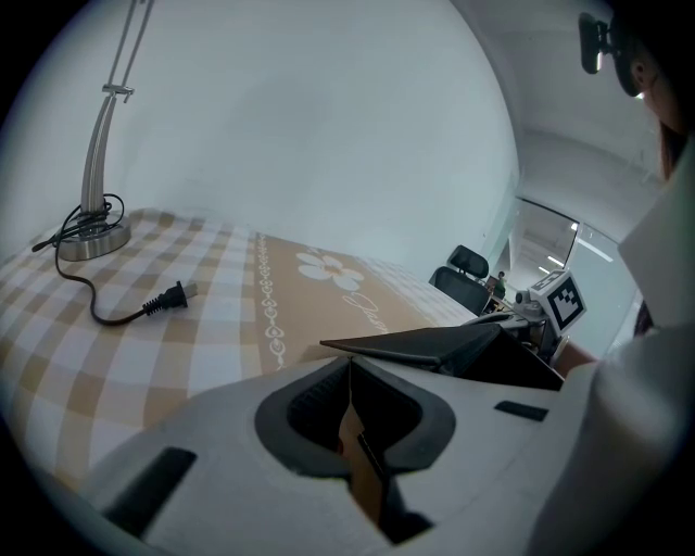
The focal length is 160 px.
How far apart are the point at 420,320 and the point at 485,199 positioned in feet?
4.517

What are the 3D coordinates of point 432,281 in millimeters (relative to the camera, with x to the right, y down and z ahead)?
(593, 37, 1064)

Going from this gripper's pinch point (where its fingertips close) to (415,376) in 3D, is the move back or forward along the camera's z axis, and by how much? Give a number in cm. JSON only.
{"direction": "back", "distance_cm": 3.8}

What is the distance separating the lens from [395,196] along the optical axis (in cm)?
58.2

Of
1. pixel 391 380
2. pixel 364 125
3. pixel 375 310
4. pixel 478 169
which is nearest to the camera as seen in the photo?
pixel 391 380

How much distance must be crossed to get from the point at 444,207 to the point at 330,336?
0.910 meters

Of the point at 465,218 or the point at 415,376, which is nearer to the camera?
the point at 415,376

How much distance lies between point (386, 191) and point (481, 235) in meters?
1.314

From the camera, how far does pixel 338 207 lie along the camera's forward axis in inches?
19.60

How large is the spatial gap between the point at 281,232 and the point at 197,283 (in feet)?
1.031

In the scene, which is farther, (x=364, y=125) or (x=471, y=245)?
(x=471, y=245)

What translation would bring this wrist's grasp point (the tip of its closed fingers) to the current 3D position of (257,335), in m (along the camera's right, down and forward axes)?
(-0.099, 0.006, 0.039)

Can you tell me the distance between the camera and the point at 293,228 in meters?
0.462

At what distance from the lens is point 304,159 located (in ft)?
1.238

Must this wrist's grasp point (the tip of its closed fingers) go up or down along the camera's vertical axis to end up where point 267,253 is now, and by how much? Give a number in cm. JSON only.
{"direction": "up", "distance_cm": 10.3}

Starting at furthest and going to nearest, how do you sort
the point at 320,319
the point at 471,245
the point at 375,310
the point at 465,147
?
1. the point at 471,245
2. the point at 465,147
3. the point at 375,310
4. the point at 320,319

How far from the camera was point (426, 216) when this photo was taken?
0.727m

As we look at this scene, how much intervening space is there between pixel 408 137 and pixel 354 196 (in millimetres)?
324

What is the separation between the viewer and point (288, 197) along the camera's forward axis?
41.0cm

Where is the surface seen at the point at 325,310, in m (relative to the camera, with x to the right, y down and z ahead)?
(-0.033, 0.049, 0.235)

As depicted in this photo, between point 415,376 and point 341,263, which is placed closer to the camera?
point 415,376

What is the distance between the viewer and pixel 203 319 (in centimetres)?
13.2

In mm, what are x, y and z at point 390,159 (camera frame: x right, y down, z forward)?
(150, -412, 491)

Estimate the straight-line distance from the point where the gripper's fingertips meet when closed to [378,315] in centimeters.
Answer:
17.4

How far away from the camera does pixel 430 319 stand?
1.122 feet

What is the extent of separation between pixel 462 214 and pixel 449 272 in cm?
41.3

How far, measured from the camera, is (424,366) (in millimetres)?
81
